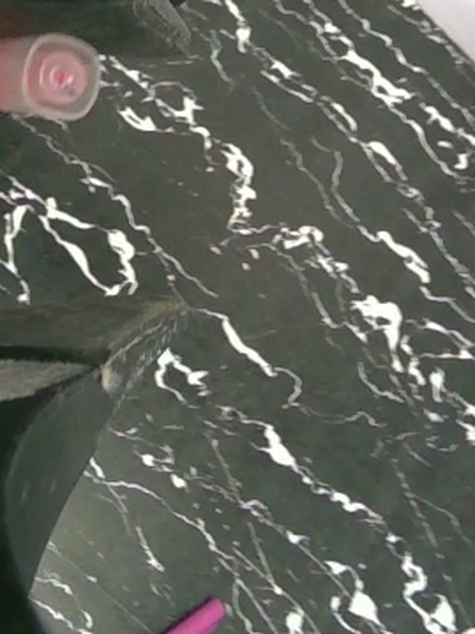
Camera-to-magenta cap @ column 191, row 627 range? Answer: Roughly 17.7 inches from the viewpoint.
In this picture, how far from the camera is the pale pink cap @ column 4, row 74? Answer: 5.0 inches.
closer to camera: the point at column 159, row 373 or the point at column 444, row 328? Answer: It's the point at column 159, row 373.
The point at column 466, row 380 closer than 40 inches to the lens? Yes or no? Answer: Yes
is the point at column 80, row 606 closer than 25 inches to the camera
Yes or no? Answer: Yes
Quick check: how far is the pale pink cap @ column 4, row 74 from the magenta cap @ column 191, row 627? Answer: Just about 15.1 inches.
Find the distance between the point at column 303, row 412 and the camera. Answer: 20.1 inches from the camera.
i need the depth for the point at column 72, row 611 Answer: 17.1 inches from the camera.
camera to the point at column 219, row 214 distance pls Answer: About 20.3 inches.
